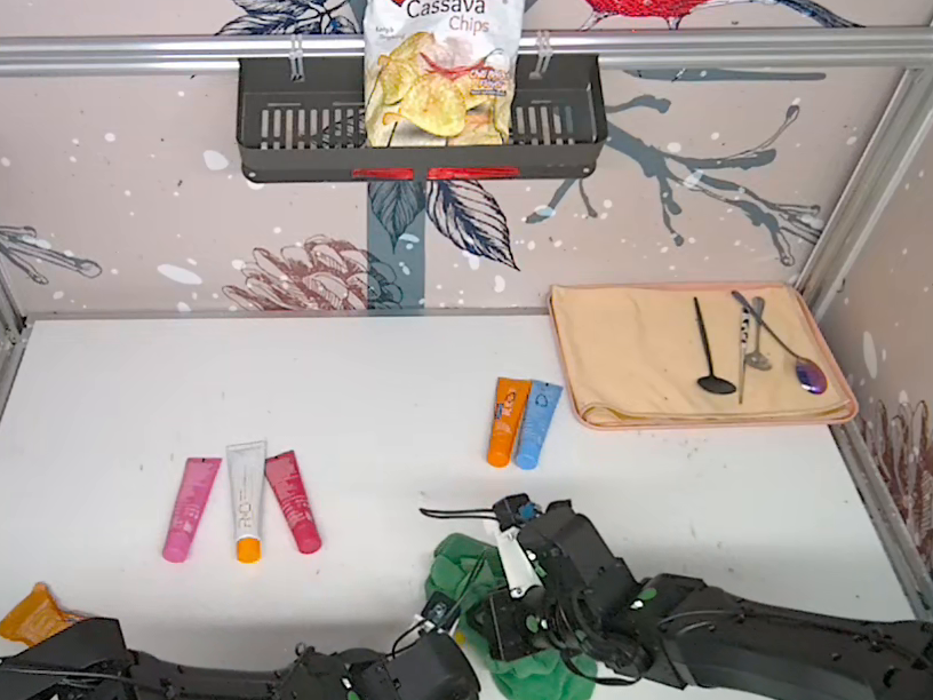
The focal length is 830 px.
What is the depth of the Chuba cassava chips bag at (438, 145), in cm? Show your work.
Edges: (366, 146), (509, 144)
Physical span ≈ 15.5 cm
Apparent span = √((509 − 366)² + (146 − 144)²) = 143 px
Depth = focal length × physical span / apparent span = 830 × 15.5 / 143 = 90.0 cm
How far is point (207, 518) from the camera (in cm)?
101.8
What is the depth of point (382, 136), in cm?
89.4
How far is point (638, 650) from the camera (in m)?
0.64
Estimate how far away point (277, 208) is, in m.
1.16
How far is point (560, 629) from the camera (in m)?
0.74
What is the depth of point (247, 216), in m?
1.16
